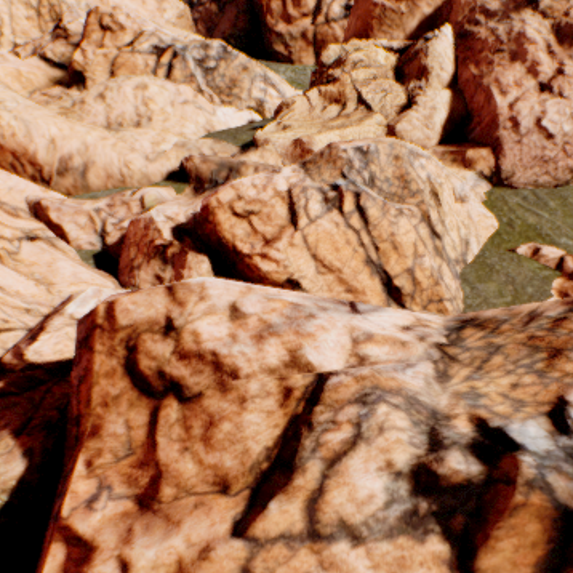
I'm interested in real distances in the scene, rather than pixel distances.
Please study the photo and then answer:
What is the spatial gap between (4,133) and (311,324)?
11827mm

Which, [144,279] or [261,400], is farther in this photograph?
[144,279]

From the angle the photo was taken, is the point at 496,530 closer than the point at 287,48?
Yes

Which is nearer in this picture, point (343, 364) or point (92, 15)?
point (343, 364)

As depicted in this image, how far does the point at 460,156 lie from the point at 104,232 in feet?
33.3

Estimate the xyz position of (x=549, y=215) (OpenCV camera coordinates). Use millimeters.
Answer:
(7271, -1946, 13735)

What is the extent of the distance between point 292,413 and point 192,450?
120cm

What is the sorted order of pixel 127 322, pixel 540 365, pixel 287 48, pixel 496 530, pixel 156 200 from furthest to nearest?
1. pixel 287 48
2. pixel 156 200
3. pixel 127 322
4. pixel 540 365
5. pixel 496 530

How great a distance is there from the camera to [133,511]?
5.33 meters

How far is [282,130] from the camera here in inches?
663

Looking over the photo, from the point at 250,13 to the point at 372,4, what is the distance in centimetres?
6411

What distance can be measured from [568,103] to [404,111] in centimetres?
499

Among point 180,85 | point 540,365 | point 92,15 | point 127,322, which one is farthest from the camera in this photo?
point 92,15

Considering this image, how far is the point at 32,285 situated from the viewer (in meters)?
10.9

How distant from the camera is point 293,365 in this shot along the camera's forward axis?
590 centimetres

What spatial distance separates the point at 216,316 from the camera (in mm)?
6232

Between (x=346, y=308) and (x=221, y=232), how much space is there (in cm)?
548

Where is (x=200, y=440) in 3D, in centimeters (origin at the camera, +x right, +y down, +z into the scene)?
(-93, 171, 560)

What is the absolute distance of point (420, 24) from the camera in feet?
65.4

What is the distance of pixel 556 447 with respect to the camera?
4.14 meters

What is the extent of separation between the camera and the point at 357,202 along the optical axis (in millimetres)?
11258

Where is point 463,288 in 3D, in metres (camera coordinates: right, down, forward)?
(4.39, 0.08, 12.34)

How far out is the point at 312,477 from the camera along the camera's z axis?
15.6 ft
